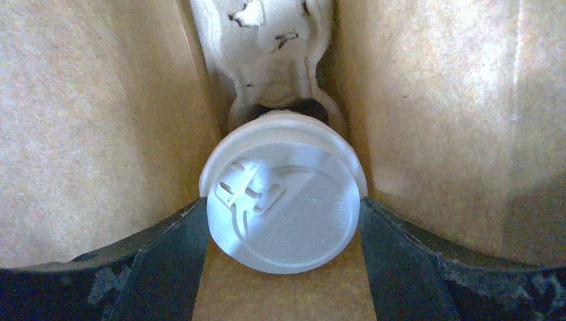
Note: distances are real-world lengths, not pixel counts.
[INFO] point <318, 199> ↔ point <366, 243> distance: 3.0 centimetres
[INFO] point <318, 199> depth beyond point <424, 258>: 6.5 centimetres
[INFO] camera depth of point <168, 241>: 9.0 centimetres
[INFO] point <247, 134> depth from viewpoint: 13.5 centimetres
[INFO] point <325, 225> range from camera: 13.8 centimetres
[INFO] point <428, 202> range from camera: 10.5 centimetres
